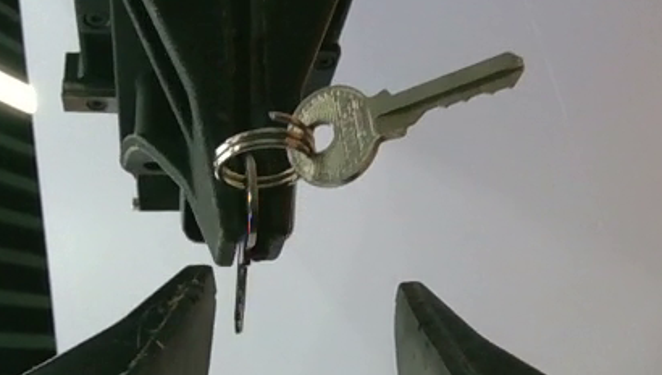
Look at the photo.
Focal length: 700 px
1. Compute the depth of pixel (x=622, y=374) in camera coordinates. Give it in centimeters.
about 68.4 cm
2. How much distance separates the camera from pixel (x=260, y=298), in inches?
about 32.4 in
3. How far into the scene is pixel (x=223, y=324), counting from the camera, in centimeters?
about 83.0 cm
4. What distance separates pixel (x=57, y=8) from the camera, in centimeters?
about 101.7 cm
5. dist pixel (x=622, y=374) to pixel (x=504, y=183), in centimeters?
about 22.4 cm
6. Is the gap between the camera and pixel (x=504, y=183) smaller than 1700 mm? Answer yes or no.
yes
